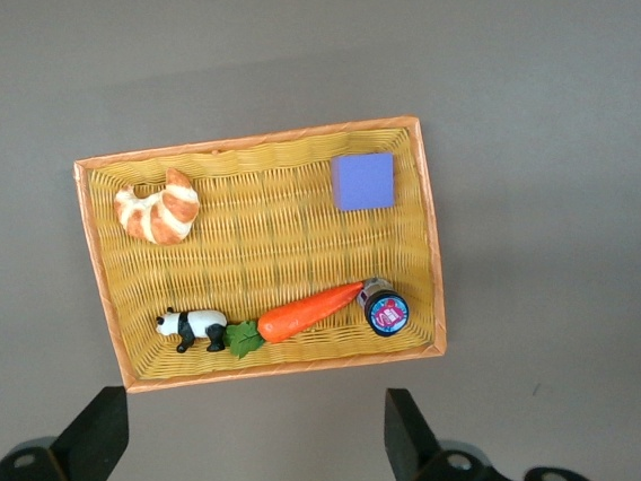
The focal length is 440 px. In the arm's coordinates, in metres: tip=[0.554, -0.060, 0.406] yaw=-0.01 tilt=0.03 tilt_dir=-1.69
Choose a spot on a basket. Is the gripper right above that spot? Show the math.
Basket: pixel (271, 243)
Going straight down, the gripper lands at: (276, 261)
Gap right in the image ≈ -0.006 m
Gap up in the image ≈ 0.024 m
Image right, in the arm's axes = (cos(yaw), sin(yaw)) = (cos(-0.01), sin(-0.01)) = (1.000, -0.010)
Image up, in the arm's axes = (-sin(yaw), cos(yaw)) = (0.010, 1.000)
Move = gap right × image right + gap up × image up = -0.006 × (1.000, -0.010) + 0.024 × (0.010, 1.000) = (-0.006, 0.024) m
Goal = tip + move = (0.554, -0.060) + (-0.006, 0.024) = (0.548, -0.036) m
Length of the move = √((-0.006)² + 0.024²) = 0.025 m
Lined up (within 0.02 m)? 0.025 ≥ 0.02, so no
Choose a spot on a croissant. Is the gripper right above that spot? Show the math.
Croissant: pixel (160, 218)
Going straight down, the gripper lands at: (276, 261)
Gap right in the image ≈ -0.133 m
Gap up in the image ≈ 0.062 m
Image right, in the arm's axes = (cos(yaw), sin(yaw)) = (cos(-0.01), sin(-0.01)) = (1.000, -0.010)
Image up, in the arm's axes = (-sin(yaw), cos(yaw)) = (0.010, 1.000)
Move = gap right × image right + gap up × image up = -0.133 × (1.000, -0.010) + 0.062 × (0.010, 1.000) = (-0.132, 0.063) m
Goal = tip + move = (0.554, -0.060) + (-0.132, 0.063) = (0.422, 0.003) m
Length of the move = √((-0.132)² + 0.063²) = 0.146 m
Lined up (within 0.02 m)? 0.146 ≥ 0.02, so no
